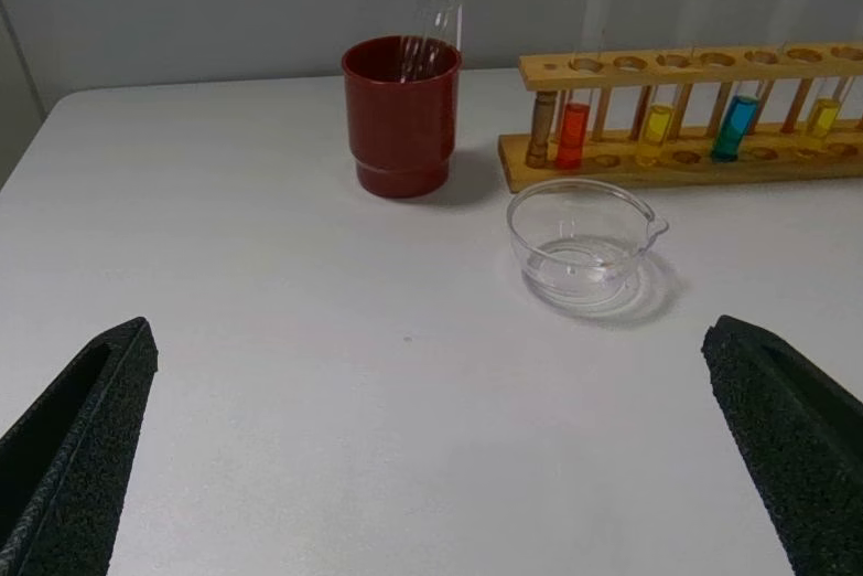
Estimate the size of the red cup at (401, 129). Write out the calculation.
True span ≈ 11.2 cm
Endpoints: (401, 36), (401, 196)
Span in pixels = 196 - 36 = 160 px
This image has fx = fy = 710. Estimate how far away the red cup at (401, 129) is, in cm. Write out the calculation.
Depth = focal length · true span / span in pixels = 710 · 11.2 / 160 = 49.7 cm
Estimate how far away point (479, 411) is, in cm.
37.4
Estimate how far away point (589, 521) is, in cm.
32.5
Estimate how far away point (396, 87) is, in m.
0.456
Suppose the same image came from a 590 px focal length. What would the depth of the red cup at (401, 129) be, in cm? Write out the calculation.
Depth = focal length · true span / span in pixels = 590 · 11.2 / 160 = 41.3 cm
